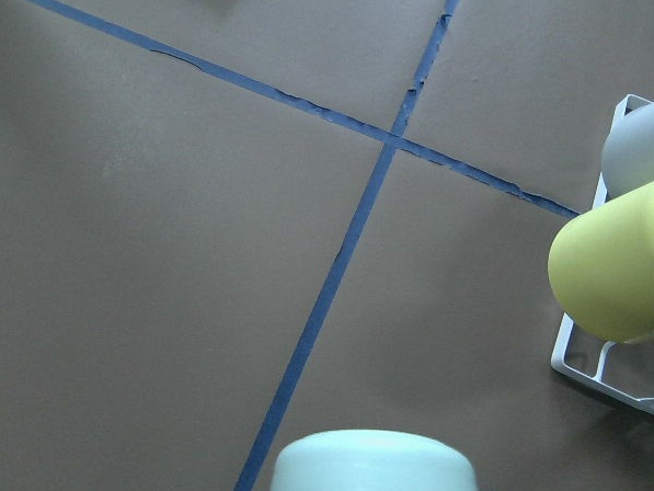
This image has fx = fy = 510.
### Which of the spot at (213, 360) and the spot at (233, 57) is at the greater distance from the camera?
the spot at (233, 57)

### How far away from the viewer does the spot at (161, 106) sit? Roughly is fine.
0.38 m

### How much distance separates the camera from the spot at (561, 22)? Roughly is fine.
0.43 m

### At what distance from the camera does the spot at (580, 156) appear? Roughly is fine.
0.39 m

